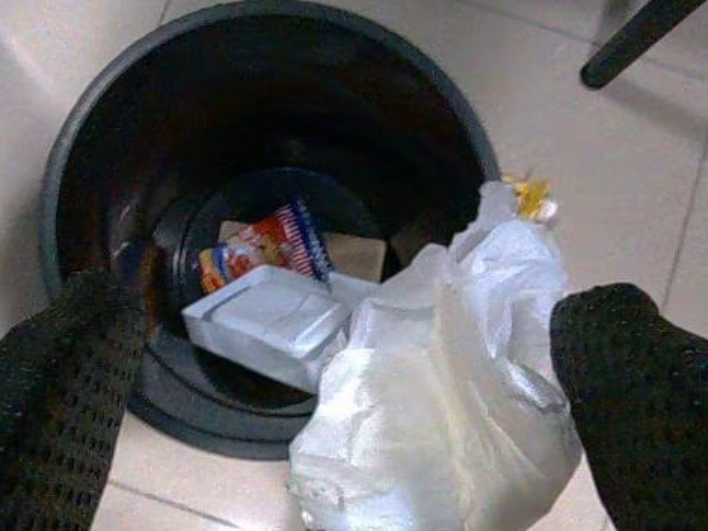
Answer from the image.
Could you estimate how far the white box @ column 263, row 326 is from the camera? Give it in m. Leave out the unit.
0.482
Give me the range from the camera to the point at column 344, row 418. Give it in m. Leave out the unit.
0.117
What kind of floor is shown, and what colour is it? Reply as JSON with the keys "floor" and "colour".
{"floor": "tiled", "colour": "off-white"}
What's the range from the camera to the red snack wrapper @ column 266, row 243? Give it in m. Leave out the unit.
0.587
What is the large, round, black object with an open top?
It is a bin, seen from above.
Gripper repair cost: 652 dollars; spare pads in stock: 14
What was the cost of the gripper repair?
652 dollars
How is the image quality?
Grainy and a bit soft.
